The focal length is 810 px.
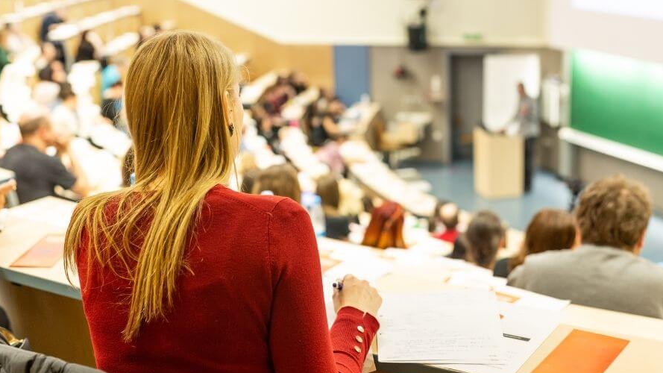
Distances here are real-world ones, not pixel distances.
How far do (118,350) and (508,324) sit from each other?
0.85 meters

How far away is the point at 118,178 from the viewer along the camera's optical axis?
6.18m

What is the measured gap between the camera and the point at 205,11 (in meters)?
14.0

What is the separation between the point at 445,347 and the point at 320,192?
14.1 feet

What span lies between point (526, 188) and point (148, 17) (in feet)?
23.3

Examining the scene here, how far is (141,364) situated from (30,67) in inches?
322

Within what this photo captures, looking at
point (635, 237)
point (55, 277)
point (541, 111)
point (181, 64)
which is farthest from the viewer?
point (541, 111)

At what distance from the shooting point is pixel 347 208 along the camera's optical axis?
310 inches

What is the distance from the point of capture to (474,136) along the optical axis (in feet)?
40.7

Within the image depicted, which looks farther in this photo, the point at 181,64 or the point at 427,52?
the point at 427,52

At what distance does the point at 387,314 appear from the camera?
1.78 meters

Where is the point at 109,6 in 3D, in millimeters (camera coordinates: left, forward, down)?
(3838, 13970, -3111)

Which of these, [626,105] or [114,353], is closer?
[114,353]

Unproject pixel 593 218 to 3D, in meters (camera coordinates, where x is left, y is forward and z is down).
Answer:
(-0.84, 2.62, 0.10)

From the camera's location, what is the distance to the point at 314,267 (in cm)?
124

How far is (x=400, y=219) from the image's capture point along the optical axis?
4145 millimetres

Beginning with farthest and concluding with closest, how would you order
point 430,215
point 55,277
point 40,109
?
point 430,215 → point 40,109 → point 55,277

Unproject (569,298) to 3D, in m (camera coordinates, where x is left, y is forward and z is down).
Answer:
(-0.72, 2.46, 0.34)

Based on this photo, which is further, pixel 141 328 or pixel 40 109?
pixel 40 109

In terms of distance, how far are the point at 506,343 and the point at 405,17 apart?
12.0 m

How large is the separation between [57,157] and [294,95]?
8.03 metres

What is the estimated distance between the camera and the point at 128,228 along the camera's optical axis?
4.12 feet

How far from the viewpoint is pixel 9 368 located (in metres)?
1.18
